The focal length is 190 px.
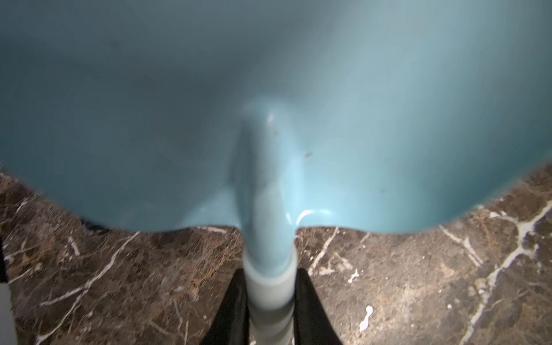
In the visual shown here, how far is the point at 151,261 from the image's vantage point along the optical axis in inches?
11.79

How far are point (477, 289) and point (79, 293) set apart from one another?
557 mm

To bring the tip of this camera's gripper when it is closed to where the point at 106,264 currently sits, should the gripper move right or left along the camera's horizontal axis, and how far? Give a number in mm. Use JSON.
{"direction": "left", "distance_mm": 264}

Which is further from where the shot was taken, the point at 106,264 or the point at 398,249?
the point at 106,264

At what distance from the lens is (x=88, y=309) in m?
0.298

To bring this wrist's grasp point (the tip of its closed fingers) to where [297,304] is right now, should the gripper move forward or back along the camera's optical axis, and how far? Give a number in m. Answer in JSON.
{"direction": "back", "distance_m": 0.025}

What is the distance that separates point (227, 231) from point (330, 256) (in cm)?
15.1

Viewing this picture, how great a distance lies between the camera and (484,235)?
0.241m

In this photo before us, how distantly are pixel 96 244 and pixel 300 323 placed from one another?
0.403m

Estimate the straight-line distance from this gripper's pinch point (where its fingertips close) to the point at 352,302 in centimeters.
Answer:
21.4

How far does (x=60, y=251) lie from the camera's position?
1.080 ft

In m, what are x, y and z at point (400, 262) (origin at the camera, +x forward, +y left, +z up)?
(0.248, -0.166, -0.115)

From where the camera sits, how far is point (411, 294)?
238 mm

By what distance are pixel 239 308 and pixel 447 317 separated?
0.969 ft

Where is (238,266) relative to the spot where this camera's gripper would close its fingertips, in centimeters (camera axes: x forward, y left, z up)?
(18.2, 4.7, -8.3)

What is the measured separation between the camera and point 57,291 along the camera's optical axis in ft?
1.026

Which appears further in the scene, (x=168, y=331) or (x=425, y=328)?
(x=168, y=331)

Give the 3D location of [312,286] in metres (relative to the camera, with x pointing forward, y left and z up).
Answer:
(0.078, -0.017, -0.045)

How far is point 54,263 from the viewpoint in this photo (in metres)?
0.326

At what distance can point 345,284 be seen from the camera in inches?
9.91

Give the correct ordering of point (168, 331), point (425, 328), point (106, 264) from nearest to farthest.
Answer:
point (425, 328) < point (168, 331) < point (106, 264)

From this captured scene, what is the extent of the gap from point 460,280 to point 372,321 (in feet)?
0.376

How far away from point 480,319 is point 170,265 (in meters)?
0.401

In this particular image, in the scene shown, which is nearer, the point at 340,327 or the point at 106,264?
the point at 340,327

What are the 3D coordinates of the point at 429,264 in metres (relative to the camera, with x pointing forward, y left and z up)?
(0.242, -0.200, -0.114)

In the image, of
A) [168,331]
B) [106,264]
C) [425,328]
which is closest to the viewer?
[425,328]

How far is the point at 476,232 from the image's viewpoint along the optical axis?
243mm
